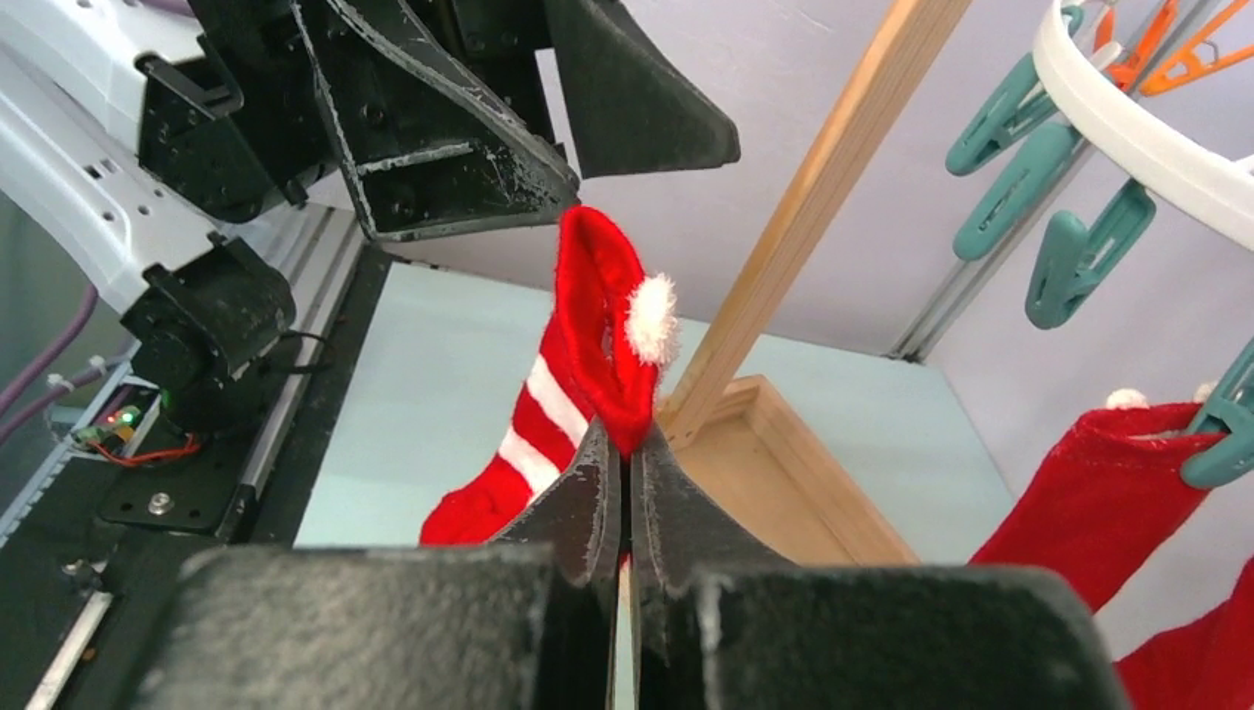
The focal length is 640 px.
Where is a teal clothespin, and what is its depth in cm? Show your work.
Location: (1081, 252)
Endpoints: (1050, 222), (1108, 272)
Span in the image = √((1108 - 1050)² + (272 - 222)²) = 77 px
Actual span ≈ 2.6 cm
Depth = focal length × actual span / span in the image = 640 × 2.6 / 77 = 21.6 cm
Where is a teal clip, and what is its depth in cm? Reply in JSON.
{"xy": [1003, 122], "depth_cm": 28.7}
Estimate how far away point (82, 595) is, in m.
0.38
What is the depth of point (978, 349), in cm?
79.8
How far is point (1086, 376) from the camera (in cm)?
65.4
